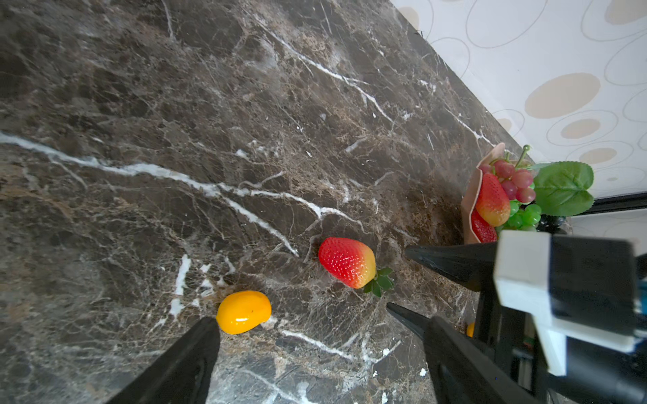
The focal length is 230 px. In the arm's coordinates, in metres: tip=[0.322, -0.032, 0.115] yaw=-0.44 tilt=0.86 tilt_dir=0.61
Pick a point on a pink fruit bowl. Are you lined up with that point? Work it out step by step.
Pink fruit bowl: pixel (472, 196)
Spot straight below the gripper: (258, 303)
Offset right in the picture ≈ 0.255 m
Offset up in the picture ≈ 0.102 m
Picture right, in the arm's axes = (cos(yaw), sin(yaw)) = (cos(-0.44), sin(-0.44)) = (0.905, -0.426)
Picture up, in the arm's axes = (-sin(yaw), cos(yaw)) = (0.426, 0.905)
Move = offset right × picture right + offset up × picture up = 0.255 × (0.905, -0.426) + 0.102 × (0.426, 0.905) = (0.274, -0.016) m
New position = tip + move = (0.322, -0.032) + (0.274, -0.016) = (0.596, -0.048) m
Distance to move = √(0.274² + (-0.016)²) = 0.274 m
Lined up (within 0.02 m)? 0.274 ≥ 0.02, so no
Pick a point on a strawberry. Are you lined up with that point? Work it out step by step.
Strawberry: pixel (491, 201)
Spot straight below the gripper: (258, 303)
Offset right in the picture ≈ 0.251 m
Offset up in the picture ≈ 0.091 m
Picture right, in the arm's axes = (cos(yaw), sin(yaw)) = (cos(-0.44), sin(-0.44)) = (0.905, -0.426)
Picture up, in the arm's axes = (-sin(yaw), cos(yaw)) = (0.426, 0.905)
Move = offset right × picture right + offset up × picture up = 0.251 × (0.905, -0.426) + 0.091 × (0.426, 0.905) = (0.266, -0.025) m
New position = tip + move = (0.322, -0.032) + (0.266, -0.025) = (0.588, -0.057) m
Distance to move = √(0.266² + (-0.025)²) = 0.267 m
Lined up (within 0.02 m)? 0.267 ≥ 0.02, so no
